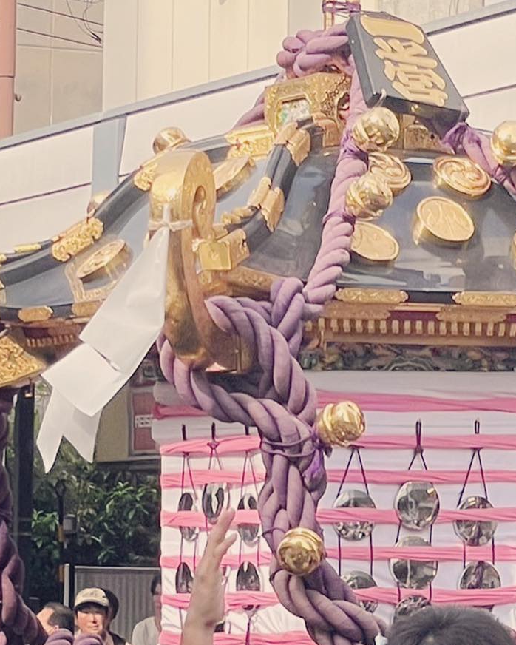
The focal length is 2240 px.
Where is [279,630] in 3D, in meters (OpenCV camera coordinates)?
(0.07, 1.03, 7.53)

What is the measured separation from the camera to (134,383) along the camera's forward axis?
30.3 feet

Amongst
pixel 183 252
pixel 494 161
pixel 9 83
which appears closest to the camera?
pixel 183 252

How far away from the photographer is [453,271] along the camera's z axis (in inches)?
285

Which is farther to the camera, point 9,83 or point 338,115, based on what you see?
point 9,83

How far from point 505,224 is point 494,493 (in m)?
0.92

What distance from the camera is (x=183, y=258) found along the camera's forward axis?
253 inches

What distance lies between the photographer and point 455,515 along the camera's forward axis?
7557 millimetres

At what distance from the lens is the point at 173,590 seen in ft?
25.8

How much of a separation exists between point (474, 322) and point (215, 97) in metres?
6.22

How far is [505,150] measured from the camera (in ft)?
24.7

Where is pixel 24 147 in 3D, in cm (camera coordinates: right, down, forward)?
(-166, -124, 1589)

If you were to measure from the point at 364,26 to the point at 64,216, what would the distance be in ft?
24.3

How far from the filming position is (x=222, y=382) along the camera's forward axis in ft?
21.9

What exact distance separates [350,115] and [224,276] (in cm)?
111

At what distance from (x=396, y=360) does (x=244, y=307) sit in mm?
1029

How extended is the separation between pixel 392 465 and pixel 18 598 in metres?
1.46

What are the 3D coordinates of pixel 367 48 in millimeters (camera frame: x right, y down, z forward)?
(377, -948, 7725)

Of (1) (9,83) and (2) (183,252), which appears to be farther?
(1) (9,83)

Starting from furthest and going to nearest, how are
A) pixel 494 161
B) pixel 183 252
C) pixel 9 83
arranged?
1. pixel 9 83
2. pixel 494 161
3. pixel 183 252

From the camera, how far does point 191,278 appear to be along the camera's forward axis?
6.42m

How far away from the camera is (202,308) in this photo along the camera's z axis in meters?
6.44
